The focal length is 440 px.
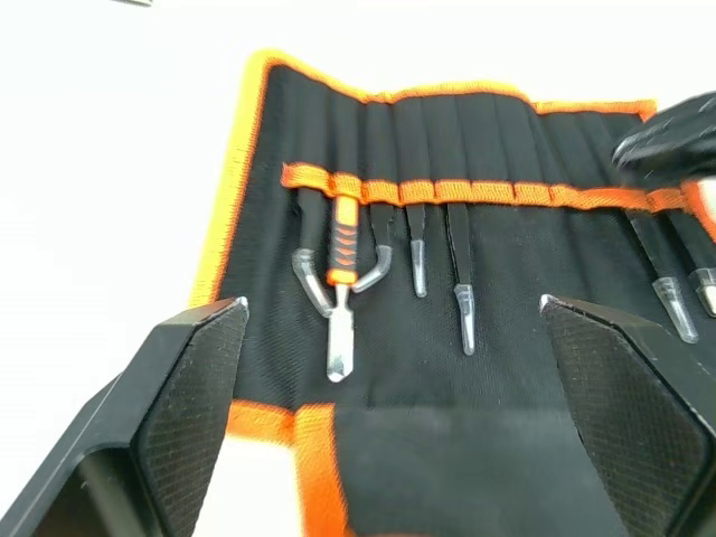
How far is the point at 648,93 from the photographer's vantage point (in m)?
0.24

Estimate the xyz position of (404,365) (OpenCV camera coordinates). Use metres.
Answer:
(0.016, 0.033, 0.149)

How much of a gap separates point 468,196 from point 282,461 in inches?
5.02

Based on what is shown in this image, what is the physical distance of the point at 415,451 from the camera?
0.13 meters

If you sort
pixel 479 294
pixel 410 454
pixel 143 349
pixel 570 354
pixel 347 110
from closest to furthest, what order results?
pixel 143 349 < pixel 570 354 < pixel 410 454 < pixel 479 294 < pixel 347 110

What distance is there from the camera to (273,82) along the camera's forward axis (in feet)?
0.72

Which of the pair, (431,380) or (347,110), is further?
(347,110)

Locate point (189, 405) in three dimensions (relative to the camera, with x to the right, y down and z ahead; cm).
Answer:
(-2.7, 2.2, 6.9)

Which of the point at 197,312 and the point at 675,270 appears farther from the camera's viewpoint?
the point at 675,270

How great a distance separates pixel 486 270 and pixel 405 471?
0.276ft

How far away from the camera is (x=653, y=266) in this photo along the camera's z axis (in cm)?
18.1

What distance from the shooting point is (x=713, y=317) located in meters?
0.17

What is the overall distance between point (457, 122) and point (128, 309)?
169mm

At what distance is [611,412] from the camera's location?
76 mm

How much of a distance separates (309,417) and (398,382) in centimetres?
3.1

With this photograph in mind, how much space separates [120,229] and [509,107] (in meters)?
0.19

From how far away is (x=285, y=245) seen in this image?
168 millimetres

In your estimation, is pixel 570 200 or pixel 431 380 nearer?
pixel 431 380

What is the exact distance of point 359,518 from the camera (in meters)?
0.12

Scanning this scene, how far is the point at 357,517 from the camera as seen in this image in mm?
121

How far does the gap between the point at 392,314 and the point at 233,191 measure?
0.263 ft

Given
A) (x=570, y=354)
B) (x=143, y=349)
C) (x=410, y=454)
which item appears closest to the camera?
(x=143, y=349)

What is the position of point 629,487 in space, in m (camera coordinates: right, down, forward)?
(0.045, 0.036, 0.071)
